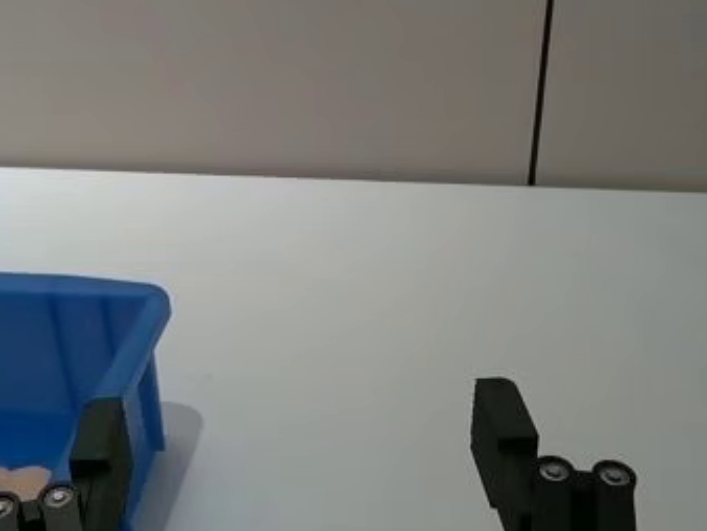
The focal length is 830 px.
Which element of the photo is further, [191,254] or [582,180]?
[582,180]

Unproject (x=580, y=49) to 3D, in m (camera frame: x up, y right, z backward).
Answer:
(0.136, 0.141, -0.520)

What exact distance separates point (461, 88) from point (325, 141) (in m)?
0.099

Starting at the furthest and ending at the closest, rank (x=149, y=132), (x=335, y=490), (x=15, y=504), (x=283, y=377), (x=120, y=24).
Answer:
(x=149, y=132) → (x=120, y=24) → (x=283, y=377) → (x=335, y=490) → (x=15, y=504)

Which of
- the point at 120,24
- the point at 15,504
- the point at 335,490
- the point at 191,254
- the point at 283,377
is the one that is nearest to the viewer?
the point at 15,504

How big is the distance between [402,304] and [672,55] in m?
0.236

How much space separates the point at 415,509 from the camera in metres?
0.341

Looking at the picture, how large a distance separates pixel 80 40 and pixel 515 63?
0.293 meters

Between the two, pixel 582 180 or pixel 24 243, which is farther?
pixel 582 180

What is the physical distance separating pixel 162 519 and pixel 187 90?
32.1 centimetres

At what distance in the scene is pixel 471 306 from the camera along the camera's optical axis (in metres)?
0.452

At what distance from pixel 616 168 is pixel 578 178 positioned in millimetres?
25

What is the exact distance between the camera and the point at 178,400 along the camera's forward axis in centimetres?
39.0

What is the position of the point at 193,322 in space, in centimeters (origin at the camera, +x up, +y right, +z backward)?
(-3.1, -8.6, -44.0)

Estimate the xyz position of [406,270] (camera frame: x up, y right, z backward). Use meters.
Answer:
(-0.002, 0.030, -0.480)

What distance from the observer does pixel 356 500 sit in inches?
13.54

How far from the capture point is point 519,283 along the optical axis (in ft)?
1.543

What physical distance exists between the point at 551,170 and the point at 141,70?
0.946 ft

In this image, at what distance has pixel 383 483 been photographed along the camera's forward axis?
352 millimetres

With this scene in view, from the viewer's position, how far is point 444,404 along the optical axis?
1.283 feet

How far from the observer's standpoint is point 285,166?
585 millimetres

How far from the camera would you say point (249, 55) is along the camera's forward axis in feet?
1.779

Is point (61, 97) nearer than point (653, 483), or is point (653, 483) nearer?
point (653, 483)
